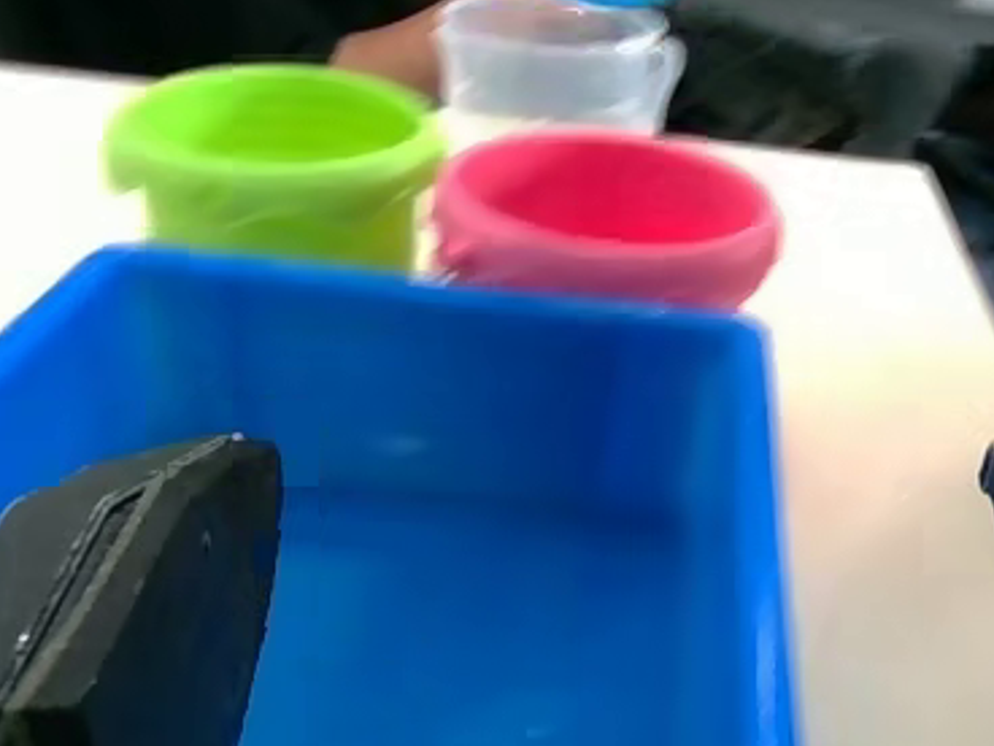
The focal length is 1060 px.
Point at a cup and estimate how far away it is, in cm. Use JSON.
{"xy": [611, 85], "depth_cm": 45.1}
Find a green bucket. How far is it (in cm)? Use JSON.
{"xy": [228, 125], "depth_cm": 39.9}
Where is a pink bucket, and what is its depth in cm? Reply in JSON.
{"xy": [592, 198], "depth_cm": 39.0}
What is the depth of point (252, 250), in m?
0.333
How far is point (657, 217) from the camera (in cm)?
38.7
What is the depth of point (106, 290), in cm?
29.2
